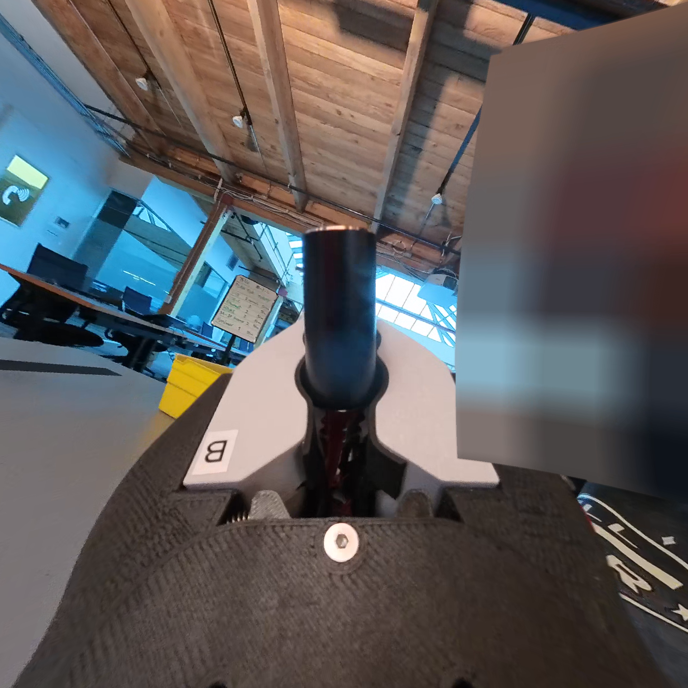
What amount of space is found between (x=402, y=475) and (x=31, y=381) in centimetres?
56.9

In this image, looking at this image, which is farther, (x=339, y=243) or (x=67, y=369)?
(x=67, y=369)

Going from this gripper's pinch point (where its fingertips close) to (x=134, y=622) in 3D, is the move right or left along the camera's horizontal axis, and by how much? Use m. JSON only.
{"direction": "left", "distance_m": 0.029}

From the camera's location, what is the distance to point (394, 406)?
8.1 cm

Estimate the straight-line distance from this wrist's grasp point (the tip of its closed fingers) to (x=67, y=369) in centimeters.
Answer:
62.7

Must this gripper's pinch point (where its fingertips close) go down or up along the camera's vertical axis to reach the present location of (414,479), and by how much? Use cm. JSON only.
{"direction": "down", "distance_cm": 4.1}

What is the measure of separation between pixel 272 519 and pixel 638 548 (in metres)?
0.27

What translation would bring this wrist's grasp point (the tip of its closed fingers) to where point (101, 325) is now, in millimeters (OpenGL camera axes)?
(-1774, 128, -1973)

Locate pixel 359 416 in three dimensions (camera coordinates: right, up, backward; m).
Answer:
(0.005, -0.024, -0.095)

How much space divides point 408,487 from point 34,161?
5939 mm

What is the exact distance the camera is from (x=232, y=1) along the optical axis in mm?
2421

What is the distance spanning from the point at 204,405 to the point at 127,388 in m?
0.61

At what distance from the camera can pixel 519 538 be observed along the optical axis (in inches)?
2.10

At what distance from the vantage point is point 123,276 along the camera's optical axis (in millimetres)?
4962

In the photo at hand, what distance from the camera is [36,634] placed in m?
0.13

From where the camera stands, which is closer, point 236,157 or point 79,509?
point 79,509

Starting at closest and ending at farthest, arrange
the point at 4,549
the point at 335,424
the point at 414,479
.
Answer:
the point at 414,479, the point at 335,424, the point at 4,549

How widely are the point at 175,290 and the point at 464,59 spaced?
4.37 meters

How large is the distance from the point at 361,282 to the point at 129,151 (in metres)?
6.59

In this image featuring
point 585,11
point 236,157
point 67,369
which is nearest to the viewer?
point 67,369

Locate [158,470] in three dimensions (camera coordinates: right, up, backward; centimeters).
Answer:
(-4.2, -2.8, -6.5)

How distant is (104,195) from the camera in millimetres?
4757

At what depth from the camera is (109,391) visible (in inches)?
19.85

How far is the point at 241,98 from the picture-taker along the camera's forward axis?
3.27 meters

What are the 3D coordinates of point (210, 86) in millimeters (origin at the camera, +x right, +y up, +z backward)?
(-1541, 2977, -3333)

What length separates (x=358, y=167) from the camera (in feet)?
11.77

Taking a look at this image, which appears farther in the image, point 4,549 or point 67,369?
point 67,369
